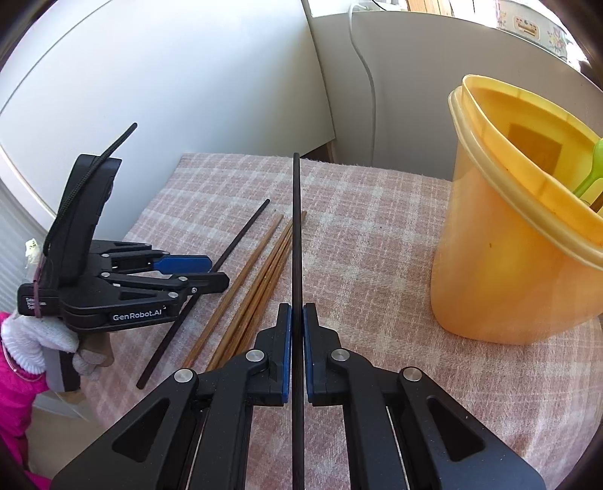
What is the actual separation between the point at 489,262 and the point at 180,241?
27.8cm

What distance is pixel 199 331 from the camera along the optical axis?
18.2cm

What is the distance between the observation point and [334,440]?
11.3 centimetres

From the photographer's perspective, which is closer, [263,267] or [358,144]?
[263,267]

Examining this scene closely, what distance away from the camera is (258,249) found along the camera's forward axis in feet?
0.70

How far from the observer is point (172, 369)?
166mm

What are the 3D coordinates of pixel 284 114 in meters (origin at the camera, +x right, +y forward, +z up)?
(-0.025, 0.416, 0.281)

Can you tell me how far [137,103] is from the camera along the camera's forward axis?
249mm

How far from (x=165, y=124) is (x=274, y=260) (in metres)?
0.32

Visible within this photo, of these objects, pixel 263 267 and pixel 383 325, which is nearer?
pixel 383 325

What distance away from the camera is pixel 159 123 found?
0.976 feet

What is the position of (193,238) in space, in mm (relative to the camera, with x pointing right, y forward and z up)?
(-118, 245, 15)

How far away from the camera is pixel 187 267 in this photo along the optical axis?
203 mm

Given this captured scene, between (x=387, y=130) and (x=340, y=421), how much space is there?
422 millimetres

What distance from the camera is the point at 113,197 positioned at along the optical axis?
1.057ft

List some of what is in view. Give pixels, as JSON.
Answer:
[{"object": "pink sleeve", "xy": [17, 399]}, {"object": "yellow container", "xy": [509, 245]}, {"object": "green utensil", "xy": [599, 158]}]

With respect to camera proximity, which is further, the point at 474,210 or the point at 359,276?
the point at 359,276

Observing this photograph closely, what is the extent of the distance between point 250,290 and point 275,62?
0.41 m
